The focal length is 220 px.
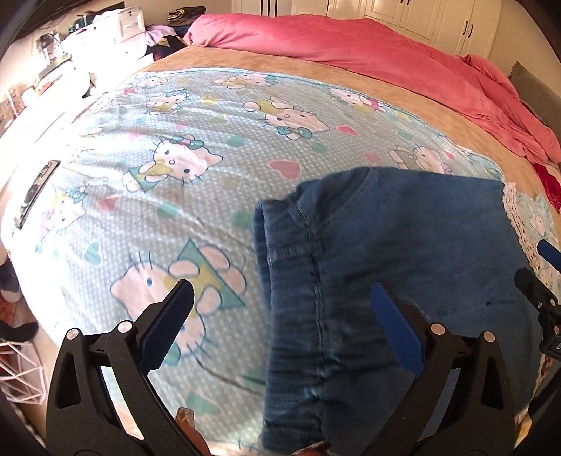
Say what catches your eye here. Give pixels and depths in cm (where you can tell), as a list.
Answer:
- dark remote (35, 193)
- pants (414, 253): 16.8 cm

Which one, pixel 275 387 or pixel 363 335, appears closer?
pixel 275 387

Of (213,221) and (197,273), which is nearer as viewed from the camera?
(197,273)

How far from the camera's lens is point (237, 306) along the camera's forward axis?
6.01 inches

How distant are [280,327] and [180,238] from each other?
113 millimetres

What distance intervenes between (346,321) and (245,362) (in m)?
0.078

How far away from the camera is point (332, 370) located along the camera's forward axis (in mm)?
116

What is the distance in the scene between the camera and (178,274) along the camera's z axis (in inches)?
6.28

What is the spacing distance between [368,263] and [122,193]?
0.871 ft

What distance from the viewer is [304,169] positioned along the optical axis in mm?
235

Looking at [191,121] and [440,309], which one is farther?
[191,121]

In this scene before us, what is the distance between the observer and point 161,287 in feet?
0.500

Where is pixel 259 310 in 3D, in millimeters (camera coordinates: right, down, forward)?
(-15, 65, 153)

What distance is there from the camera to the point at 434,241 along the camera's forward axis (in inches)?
7.10

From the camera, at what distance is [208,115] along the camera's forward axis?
0.928ft

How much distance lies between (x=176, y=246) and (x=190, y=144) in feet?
0.470

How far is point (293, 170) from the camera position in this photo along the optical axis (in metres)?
0.233

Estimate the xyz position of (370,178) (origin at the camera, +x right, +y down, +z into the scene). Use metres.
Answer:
(0.089, -0.045, 0.198)
